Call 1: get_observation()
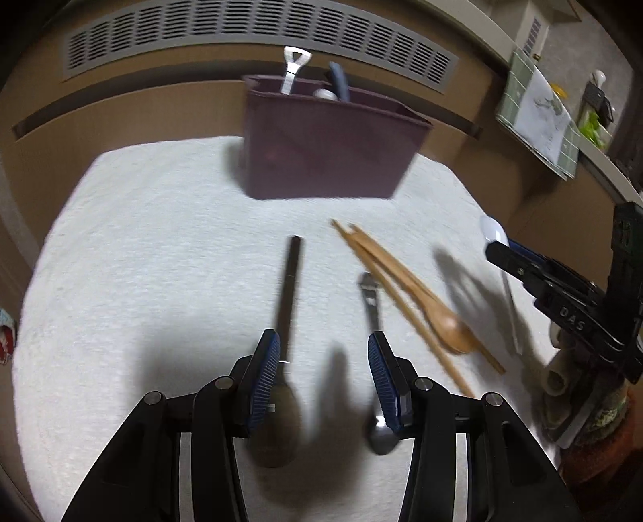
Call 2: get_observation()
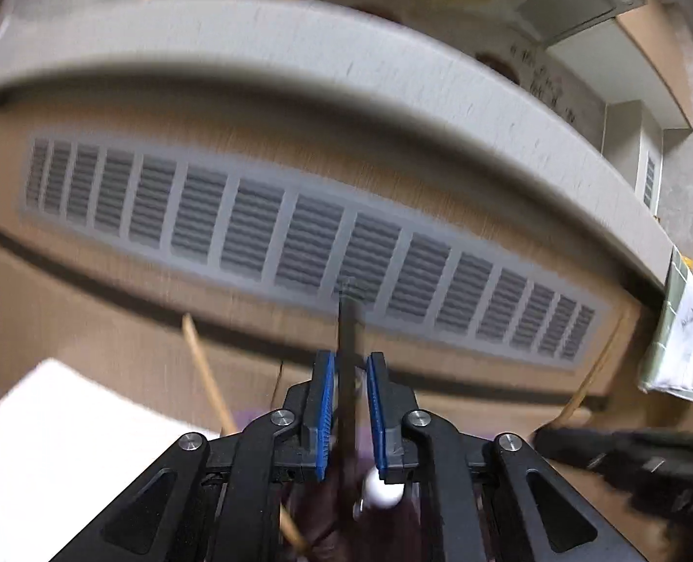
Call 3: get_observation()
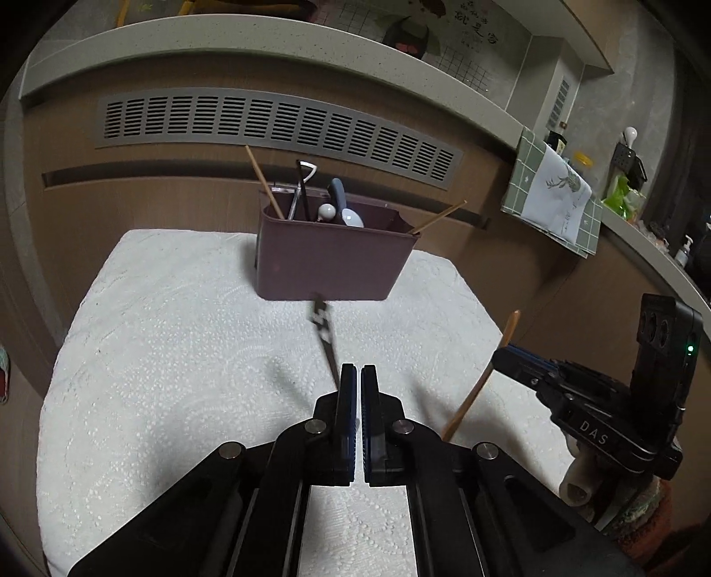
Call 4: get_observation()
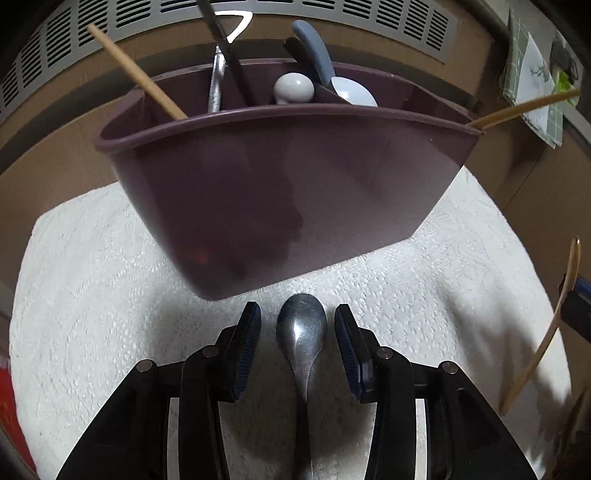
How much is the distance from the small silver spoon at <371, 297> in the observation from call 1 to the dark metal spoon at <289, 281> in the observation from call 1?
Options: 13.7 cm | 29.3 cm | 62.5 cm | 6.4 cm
6.4 cm
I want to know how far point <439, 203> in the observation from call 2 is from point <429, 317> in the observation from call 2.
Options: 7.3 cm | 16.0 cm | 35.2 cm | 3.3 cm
7.3 cm
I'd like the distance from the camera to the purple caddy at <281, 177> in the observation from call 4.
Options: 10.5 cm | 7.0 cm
7.0 cm
